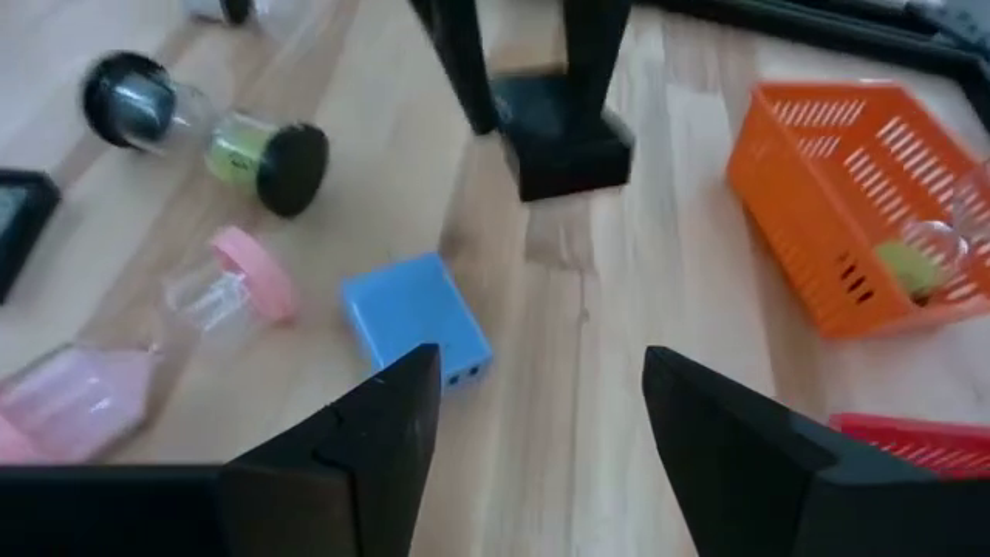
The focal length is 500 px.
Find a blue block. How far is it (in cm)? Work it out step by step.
Location: (413, 319)
Edges: (364, 350), (466, 302)
Span in the image = sqrt((466 - 364)**2 + (350 - 302)**2) = 113 px
Real span ~ 4.5 cm
Distance from the camera = focal length * real span / span in the image = 500 * 4.5 / 113 = 19.9 cm
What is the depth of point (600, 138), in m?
0.146
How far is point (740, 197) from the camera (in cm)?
31.2
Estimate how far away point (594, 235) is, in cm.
27.7
